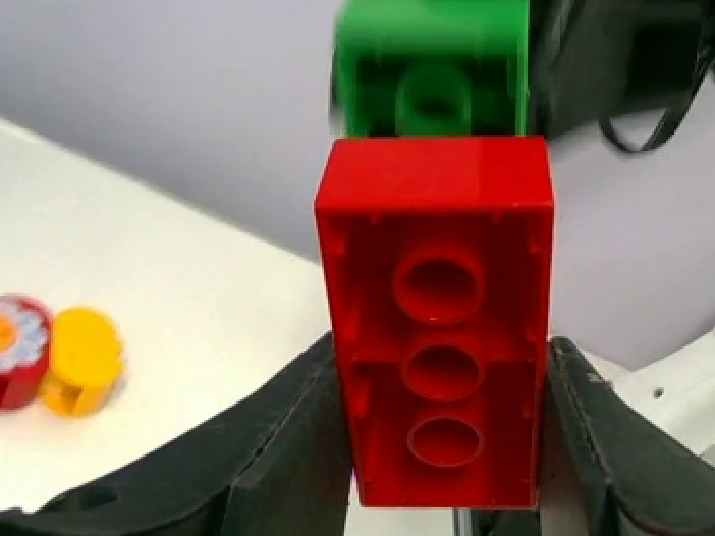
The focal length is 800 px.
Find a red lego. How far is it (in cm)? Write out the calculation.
Location: (434, 223)
Opposite edges: (333, 322), (546, 322)
Size in the image = 546 - 333 = 213 px
Physical size ~ 2.9 cm
Distance = focal length * physical size / size in the image = 800 * 2.9 / 213 = 10.9 cm
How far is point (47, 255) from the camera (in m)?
0.556
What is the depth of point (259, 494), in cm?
7.9
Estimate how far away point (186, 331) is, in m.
0.577
